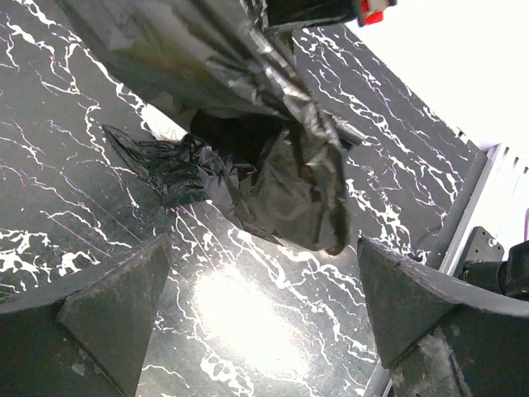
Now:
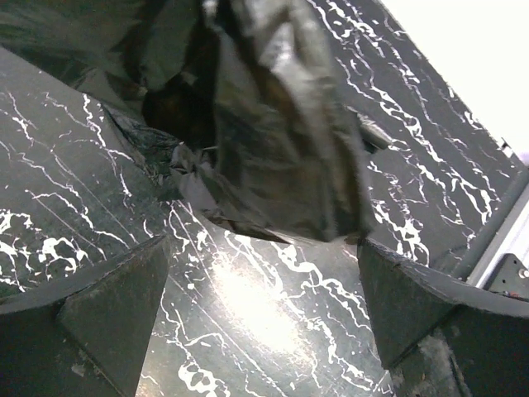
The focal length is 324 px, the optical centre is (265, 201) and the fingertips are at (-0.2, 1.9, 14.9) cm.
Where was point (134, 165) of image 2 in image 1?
[138, 179]
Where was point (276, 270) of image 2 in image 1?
[278, 261]
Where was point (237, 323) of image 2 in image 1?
[250, 314]
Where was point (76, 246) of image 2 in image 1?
[93, 257]
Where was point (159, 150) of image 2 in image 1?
[162, 161]
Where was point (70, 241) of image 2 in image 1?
[87, 254]
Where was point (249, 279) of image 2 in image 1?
[254, 272]
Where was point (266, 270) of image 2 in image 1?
[269, 262]
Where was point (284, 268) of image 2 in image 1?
[285, 259]
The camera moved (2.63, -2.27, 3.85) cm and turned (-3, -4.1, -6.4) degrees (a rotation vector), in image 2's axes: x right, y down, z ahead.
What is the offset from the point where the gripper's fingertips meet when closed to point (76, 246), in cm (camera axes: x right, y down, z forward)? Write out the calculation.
Same point in image 1: (93, 257)
Lens distortion: small
With the camera's turn undone = (93, 257) rotated by (3, 4.1, 6.4) degrees = (119, 221)
Shift in x = 119 - 76 = 43 px
Pixels from centre = 119 - 265 = -146 px
Depth = (focal length * move right - pixels from centre * move ahead) / shift = (324 * 2.63 - (-146) * 3.85) / 43 = (852.12 - (-562.1)) / 43 = 1414.22 / 43 = 32.9 cm
Right of the camera ≈ -19.5 cm
Down from the camera ≈ 4.6 cm
Offset = (right, down, depth) - fingertips = (-19.5, 4.6, 32.9) - (-0.2, 1.9, 14.9) = (-19.3, 2.7, 18.0) cm
Between the fingers? no
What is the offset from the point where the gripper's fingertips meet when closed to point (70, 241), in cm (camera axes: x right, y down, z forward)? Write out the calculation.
Same point in image 1: (87, 254)
Lens distortion: small
With the camera's turn undone = (87, 254) rotated by (3, 4.1, 6.4) degrees = (113, 217)
Shift in x = 113 - 70 = 43 px
Pixels from centre = 113 - 265 = -152 px
Depth = (focal length * move right - pixels from centre * move ahead) / shift = (324 * 2.63 - (-152) * 3.85) / 43 = (852.12 - (-585.2)) / 43 = 1437.32 / 43 = 33.4 cm
Right of the camera ≈ -20.4 cm
Down from the camera ≈ 4.2 cm
Offset = (right, down, depth) - fingertips = (-20.4, 4.2, 33.4) - (-0.2, 1.9, 14.9) = (-20.2, 2.3, 18.5) cm
Between the fingers? no
